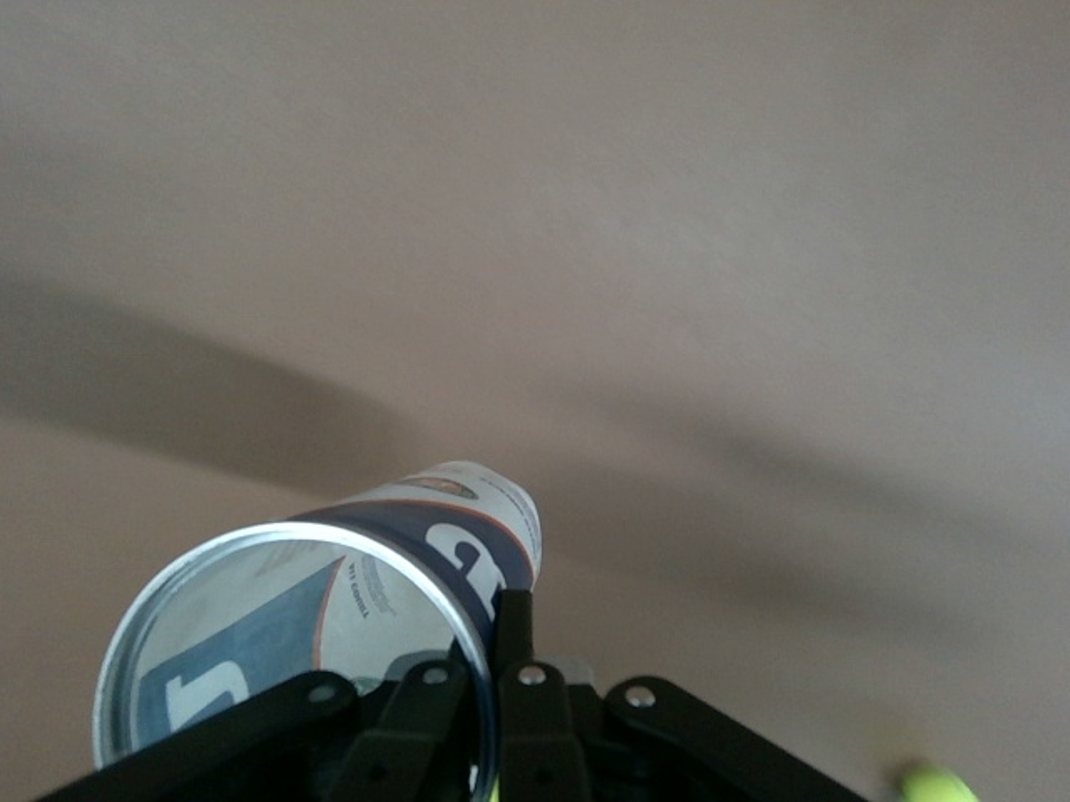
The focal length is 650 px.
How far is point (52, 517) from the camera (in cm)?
40.6
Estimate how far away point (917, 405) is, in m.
0.52
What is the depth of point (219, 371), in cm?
40.2
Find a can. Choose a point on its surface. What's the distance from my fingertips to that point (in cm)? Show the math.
Where the fingertips would meet: pixel (499, 653), depth ~ 16.4 cm
Can: pixel (361, 588), depth ~ 22.0 cm
Ahead = object depth - fingertip depth = 22.0 - 16.4 = 5.6 cm
Right of the fingertips ~ -5.0 cm
Down from the fingertips ~ -0.1 cm
Straight-line distance = sqrt(ahead**2 + right**2 + down**2) = sqrt(5.6**2 + (-5.0)**2 + (-0.1)**2) = 7.5 cm
